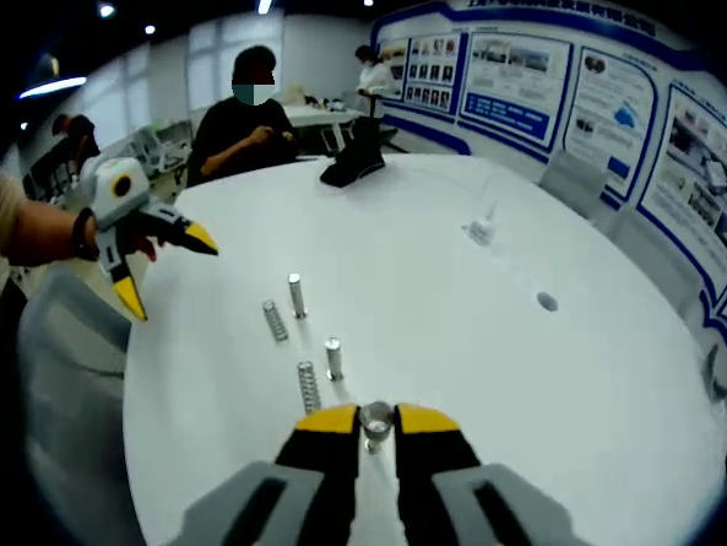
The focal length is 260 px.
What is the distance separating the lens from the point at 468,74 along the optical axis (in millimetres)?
1918

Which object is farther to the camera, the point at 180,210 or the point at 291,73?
the point at 291,73

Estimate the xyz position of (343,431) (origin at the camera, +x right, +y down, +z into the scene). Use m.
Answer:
(-0.007, 0.054, 0.077)

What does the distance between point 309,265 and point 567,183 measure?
179.4 centimetres

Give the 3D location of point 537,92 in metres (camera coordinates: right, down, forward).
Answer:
(1.385, -1.512, 1.357)

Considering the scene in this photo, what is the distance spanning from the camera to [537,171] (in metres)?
1.686

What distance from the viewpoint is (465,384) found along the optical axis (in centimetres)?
23.0

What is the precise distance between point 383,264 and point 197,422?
0.308 m

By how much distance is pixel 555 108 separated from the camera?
4.185 ft

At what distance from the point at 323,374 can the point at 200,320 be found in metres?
0.173

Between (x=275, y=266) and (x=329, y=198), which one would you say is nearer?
(x=275, y=266)

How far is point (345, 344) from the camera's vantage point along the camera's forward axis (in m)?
0.265

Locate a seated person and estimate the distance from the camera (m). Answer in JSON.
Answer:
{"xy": [245, 122], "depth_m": 0.905}

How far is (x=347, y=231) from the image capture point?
1.406 feet

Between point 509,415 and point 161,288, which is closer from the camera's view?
point 509,415

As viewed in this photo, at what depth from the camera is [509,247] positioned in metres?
0.428

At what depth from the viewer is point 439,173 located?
706 mm

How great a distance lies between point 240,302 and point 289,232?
0.535ft
